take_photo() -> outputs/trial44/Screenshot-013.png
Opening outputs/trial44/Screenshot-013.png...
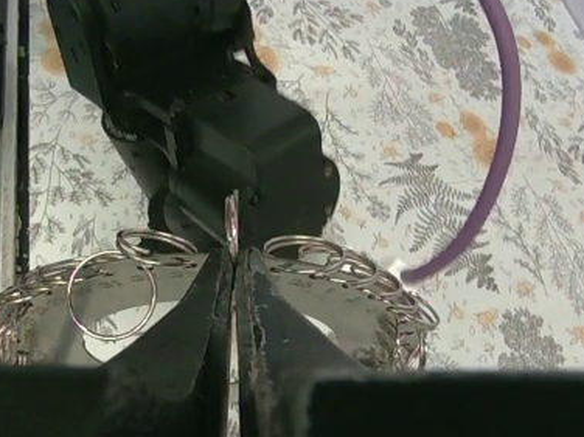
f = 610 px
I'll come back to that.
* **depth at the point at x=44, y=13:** 57.3 centimetres
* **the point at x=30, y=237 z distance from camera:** 46.1 centimetres
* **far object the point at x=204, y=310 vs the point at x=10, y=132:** The point at x=10, y=132
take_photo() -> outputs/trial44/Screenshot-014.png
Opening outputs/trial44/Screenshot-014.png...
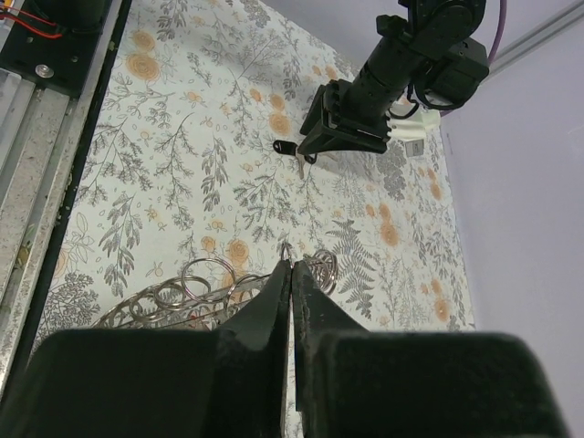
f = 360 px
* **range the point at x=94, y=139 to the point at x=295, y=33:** 43.2 centimetres
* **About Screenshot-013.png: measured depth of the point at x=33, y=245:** 45.8 centimetres
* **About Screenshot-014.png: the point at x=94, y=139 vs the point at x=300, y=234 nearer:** The point at x=94, y=139
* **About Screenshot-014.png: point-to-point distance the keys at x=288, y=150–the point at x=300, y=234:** 13.2 centimetres
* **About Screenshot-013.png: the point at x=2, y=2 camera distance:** 55.2 centimetres
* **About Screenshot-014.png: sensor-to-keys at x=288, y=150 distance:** 53.6 centimetres
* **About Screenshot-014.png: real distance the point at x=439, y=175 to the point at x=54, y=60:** 72.3 centimetres
